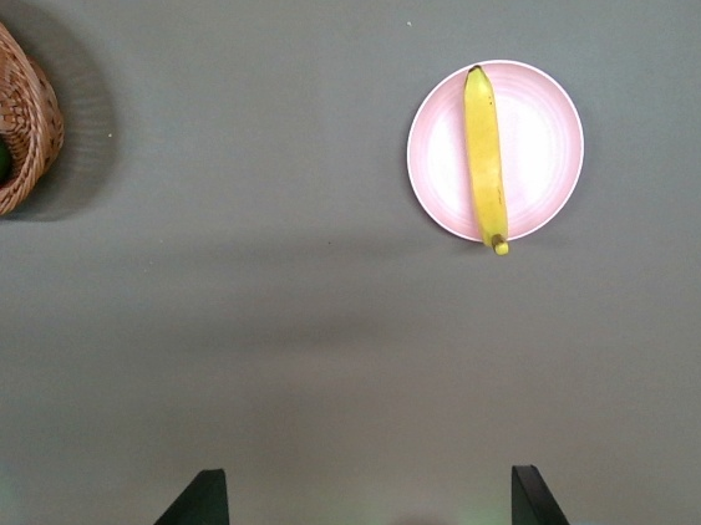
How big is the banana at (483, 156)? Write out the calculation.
Real size ≈ 19.6 cm
Edges: (475, 66), (493, 249)
Size in pixels = √((493 − 475)² + (249 − 66)²) = 184 px
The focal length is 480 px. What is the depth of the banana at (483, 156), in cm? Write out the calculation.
Depth = focal length × real size / size in pixels = 480 × 19.6 / 184 = 51.1 cm
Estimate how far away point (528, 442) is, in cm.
66.4
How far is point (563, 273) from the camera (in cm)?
59.7
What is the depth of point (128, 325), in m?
0.637
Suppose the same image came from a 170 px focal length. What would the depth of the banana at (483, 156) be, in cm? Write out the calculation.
Depth = focal length × real size / size in pixels = 170 × 19.6 / 184 = 18.1 cm
